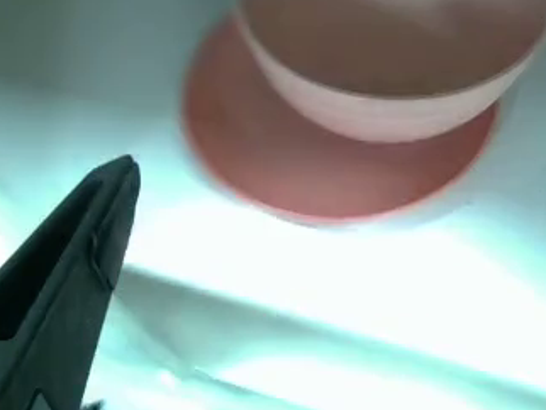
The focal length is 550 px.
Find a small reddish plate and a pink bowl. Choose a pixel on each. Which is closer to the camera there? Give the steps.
Small reddish plate: at (326, 178), depth ≈ 24.6 cm
Pink bowl: at (397, 0), depth ≈ 27.3 cm
Depths: 24.6 < 27.3
Closer to the camera: small reddish plate
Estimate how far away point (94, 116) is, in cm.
29.0
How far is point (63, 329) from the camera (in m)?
0.083
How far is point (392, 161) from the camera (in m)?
0.245
